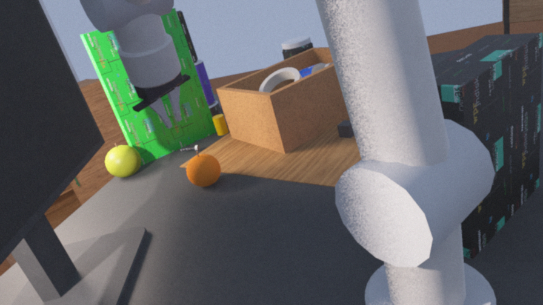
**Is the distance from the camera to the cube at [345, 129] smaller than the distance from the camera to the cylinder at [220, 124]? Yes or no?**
Yes

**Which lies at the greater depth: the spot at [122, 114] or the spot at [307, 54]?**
The spot at [307, 54]

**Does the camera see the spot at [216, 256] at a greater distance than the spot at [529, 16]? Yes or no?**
No

